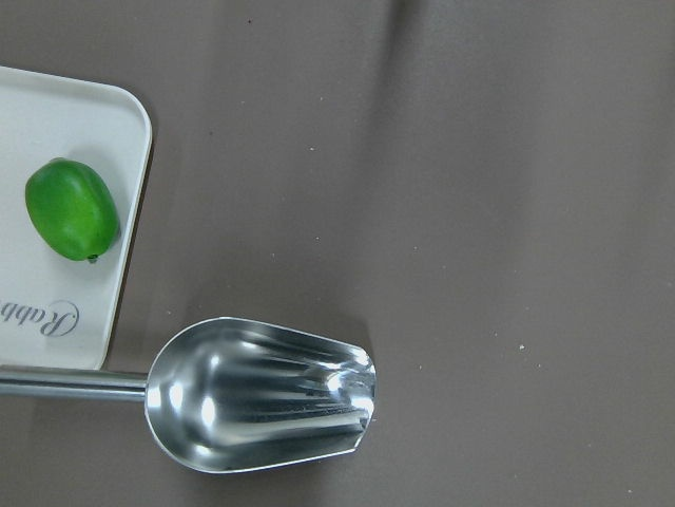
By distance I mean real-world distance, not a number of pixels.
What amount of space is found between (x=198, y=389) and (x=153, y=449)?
0.070 meters

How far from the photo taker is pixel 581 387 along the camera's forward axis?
1.095ft

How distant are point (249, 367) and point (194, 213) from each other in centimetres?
11.7

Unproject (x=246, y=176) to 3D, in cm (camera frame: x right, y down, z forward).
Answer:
(-6.7, -5.4, 35.1)

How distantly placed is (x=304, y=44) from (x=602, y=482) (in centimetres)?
36.9

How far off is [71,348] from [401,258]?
24.6 centimetres

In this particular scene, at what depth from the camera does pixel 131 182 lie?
35.2cm

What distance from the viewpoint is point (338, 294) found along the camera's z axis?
0.345 m

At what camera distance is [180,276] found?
0.351 metres

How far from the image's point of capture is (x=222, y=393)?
32.2cm

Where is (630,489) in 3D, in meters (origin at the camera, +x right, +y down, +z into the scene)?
(0.198, 0.161, 0.330)

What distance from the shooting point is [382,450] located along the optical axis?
1.111 feet

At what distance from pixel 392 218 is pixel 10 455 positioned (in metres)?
0.326

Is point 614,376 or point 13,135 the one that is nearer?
point 614,376

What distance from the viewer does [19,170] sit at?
359 mm

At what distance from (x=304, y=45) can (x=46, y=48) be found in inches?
7.60

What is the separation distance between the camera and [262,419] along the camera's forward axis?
1.068 ft

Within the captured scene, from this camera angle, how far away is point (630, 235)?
0.336 metres

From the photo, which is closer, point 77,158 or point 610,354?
point 610,354

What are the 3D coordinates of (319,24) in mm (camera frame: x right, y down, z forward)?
(-14, -164, 352)
